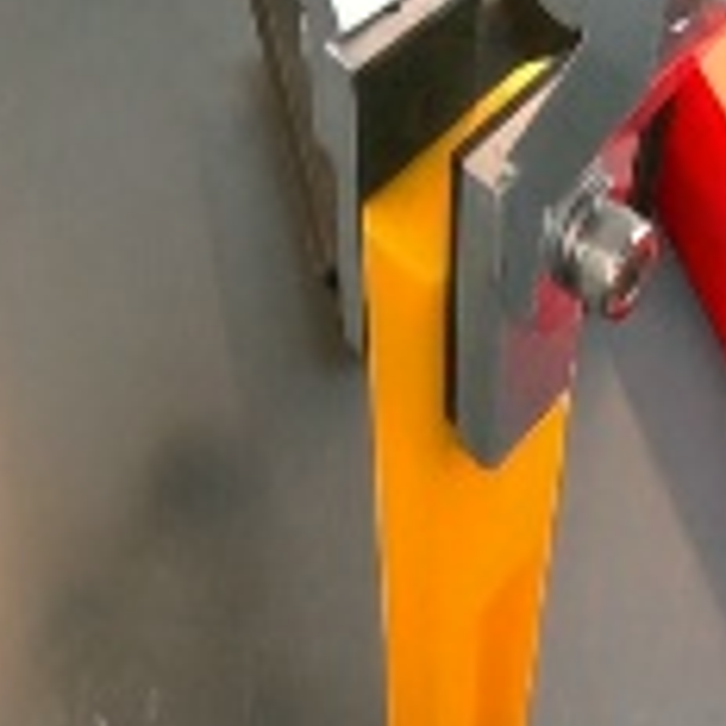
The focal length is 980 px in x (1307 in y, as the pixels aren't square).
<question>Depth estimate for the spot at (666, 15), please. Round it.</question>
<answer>roughly 10 cm</answer>
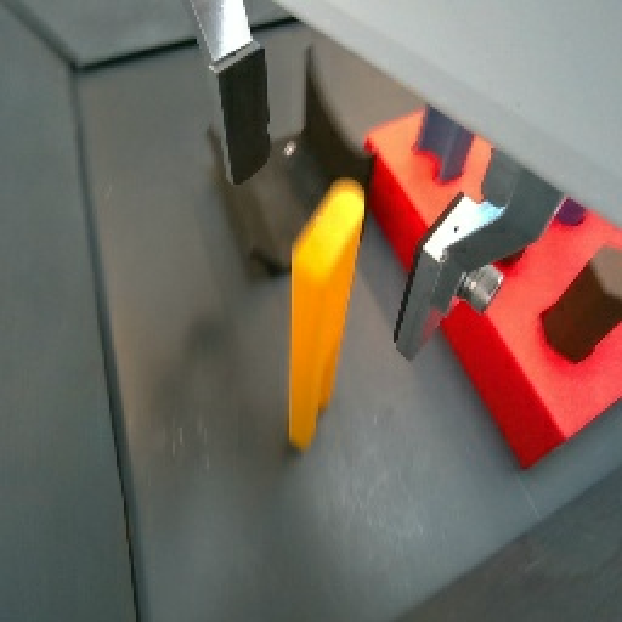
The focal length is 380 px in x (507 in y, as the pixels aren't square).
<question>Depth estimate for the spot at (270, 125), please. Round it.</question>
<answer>roughly 41 cm</answer>
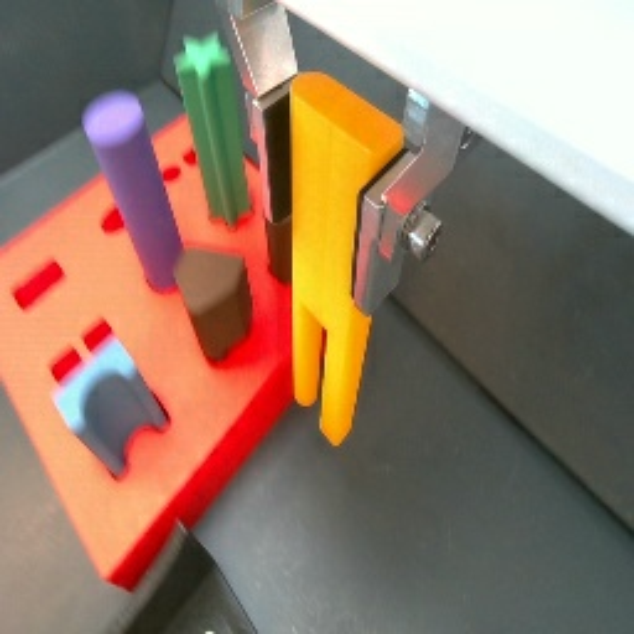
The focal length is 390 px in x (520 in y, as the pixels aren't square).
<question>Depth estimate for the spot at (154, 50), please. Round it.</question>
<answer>roughly 49 cm</answer>
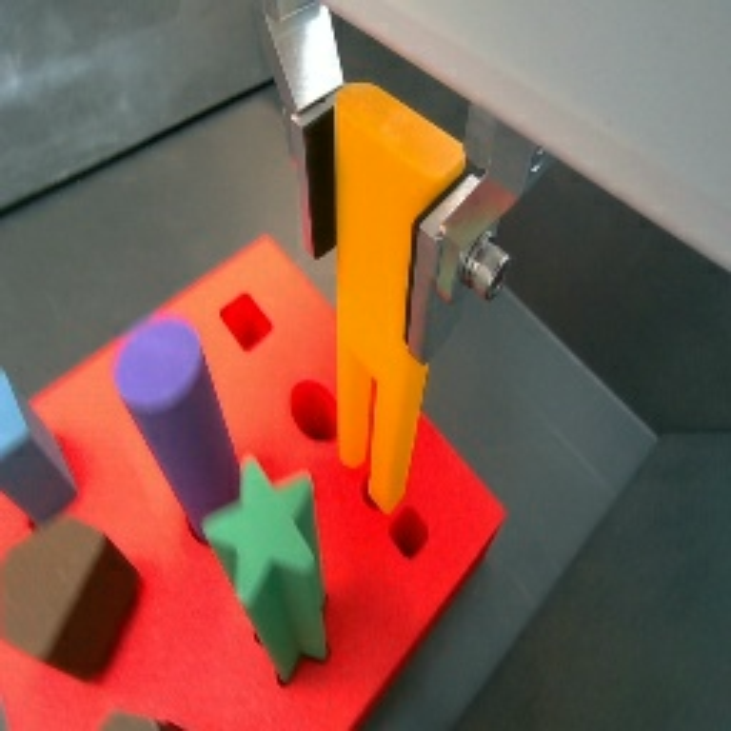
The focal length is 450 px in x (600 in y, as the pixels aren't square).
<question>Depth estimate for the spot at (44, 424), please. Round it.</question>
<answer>roughly 25 cm</answer>
